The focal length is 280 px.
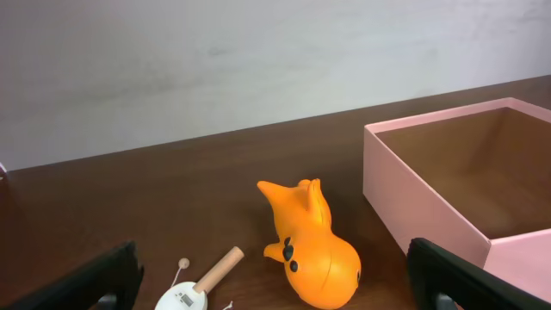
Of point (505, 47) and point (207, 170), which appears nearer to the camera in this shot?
point (207, 170)

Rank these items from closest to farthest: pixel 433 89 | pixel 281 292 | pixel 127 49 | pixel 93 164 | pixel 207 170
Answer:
1. pixel 281 292
2. pixel 207 170
3. pixel 127 49
4. pixel 93 164
5. pixel 433 89

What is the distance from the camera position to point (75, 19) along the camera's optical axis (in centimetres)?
50.5

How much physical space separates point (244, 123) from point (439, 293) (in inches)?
22.30

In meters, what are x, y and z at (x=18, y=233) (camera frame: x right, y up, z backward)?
(-0.387, -0.117, -0.414)

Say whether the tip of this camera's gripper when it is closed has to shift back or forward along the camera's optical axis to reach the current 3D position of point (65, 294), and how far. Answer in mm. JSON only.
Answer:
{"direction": "back", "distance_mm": 33}

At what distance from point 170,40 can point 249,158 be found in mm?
277

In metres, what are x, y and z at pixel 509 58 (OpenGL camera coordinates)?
(0.524, 0.219, -0.624)

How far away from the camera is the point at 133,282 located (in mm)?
91

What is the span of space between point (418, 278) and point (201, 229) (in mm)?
316

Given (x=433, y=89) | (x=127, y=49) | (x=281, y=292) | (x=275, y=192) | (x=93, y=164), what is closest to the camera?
(x=281, y=292)

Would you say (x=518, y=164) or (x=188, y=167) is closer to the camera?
(x=518, y=164)

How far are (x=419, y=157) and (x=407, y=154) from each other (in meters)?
0.02

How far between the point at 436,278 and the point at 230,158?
0.46 meters

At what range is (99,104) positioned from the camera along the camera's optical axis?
1.883 feet

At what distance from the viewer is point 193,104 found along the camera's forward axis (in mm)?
593

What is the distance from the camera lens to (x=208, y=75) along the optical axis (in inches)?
22.46

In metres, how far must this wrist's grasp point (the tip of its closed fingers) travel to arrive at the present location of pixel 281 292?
0.20

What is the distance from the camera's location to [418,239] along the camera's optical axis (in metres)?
0.09

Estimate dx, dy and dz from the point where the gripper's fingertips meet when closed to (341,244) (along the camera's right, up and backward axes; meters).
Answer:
(0.057, -0.043, -0.147)

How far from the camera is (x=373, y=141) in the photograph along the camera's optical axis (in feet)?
1.02

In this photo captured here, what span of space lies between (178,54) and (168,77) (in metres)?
0.05

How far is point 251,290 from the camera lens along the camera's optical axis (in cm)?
27.7

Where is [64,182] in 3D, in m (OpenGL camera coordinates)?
(-0.413, -0.051, -0.536)

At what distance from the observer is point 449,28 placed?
58.3cm

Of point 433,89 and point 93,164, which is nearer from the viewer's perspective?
point 93,164

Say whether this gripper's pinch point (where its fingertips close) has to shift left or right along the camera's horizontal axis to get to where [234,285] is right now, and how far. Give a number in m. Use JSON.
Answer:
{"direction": "left", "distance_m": 0.042}
